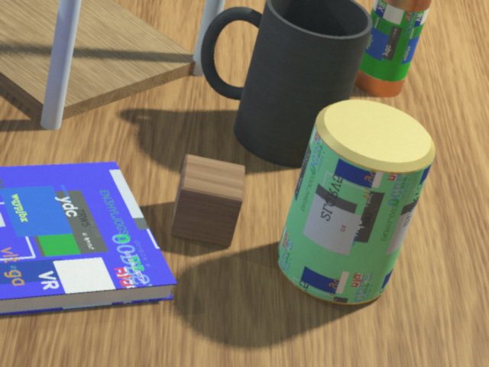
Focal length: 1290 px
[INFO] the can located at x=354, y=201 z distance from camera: 757 mm
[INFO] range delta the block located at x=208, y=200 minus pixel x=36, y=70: -123 mm
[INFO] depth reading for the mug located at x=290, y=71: 878 mm
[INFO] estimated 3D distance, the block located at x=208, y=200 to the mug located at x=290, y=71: 125 mm
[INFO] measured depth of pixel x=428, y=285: 842 mm
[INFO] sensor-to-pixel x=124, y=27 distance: 1010 mm
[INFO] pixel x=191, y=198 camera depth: 807 mm
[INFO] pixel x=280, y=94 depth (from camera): 890 mm
